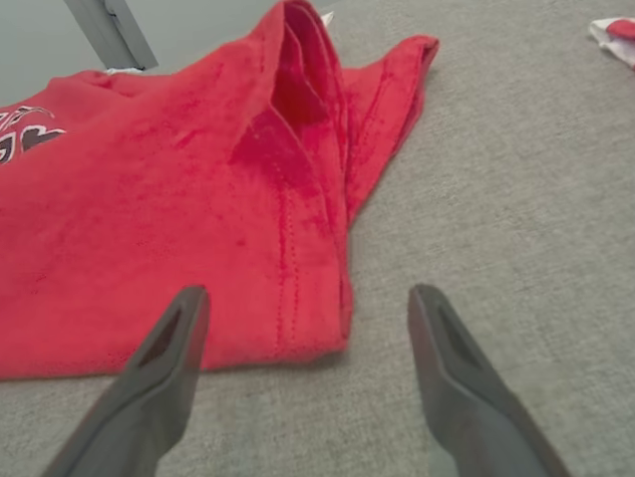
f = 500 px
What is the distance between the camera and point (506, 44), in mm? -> 213 mm from the camera.
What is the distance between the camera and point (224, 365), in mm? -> 130 mm from the camera.
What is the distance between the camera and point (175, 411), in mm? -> 82 mm from the camera.
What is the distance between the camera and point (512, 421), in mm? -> 73 mm from the camera.
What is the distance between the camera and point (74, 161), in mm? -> 171 mm from the camera.
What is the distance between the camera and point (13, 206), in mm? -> 168 mm from the camera.
